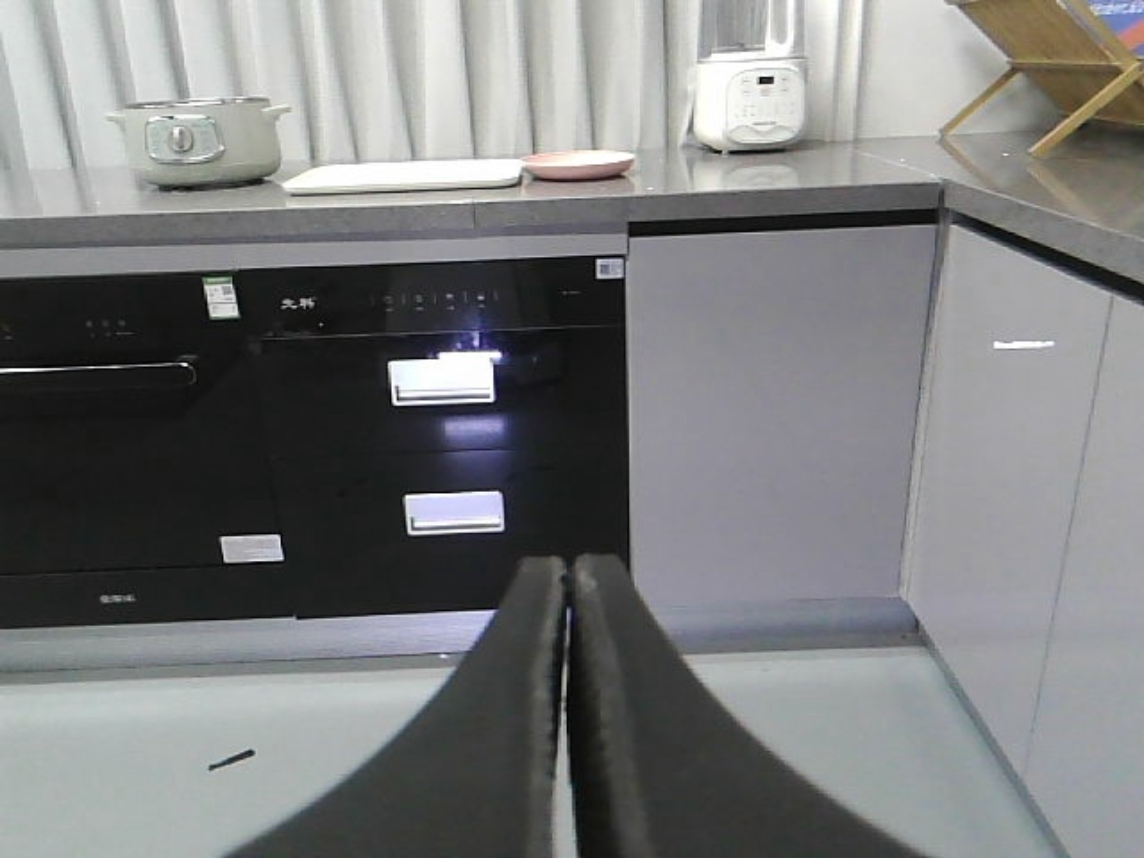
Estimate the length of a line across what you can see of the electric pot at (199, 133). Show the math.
Real span ≈ 13.4 cm
Edge pixels: (197, 98), (202, 184)
Apparent span = √((202 − 197)² + (184 − 98)²) = 86 px
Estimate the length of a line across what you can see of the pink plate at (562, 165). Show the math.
Real span ≈ 18.0 cm
Edge pixels: (524, 165), (631, 165)
Apparent span = 631 − 524 = 107 px
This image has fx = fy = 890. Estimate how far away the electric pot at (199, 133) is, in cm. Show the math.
Distance = focal length × real span / apparent span = 890 × 13.4 / 86 = 138.7 cm
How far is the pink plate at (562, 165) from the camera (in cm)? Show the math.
Distance = focal length × real span / apparent span = 890 × 18.0 / 107 = 149.7 cm
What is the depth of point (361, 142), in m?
1.893
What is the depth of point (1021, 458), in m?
1.107
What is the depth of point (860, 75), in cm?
182.5
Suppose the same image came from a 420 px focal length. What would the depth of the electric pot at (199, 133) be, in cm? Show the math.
Distance = focal length × real span / apparent span = 420 × 13.4 / 86 = 65.4 cm
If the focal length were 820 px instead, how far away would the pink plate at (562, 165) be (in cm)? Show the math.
Distance = focal length × real span / apparent span = 820 × 18.0 / 107 = 137.9 cm
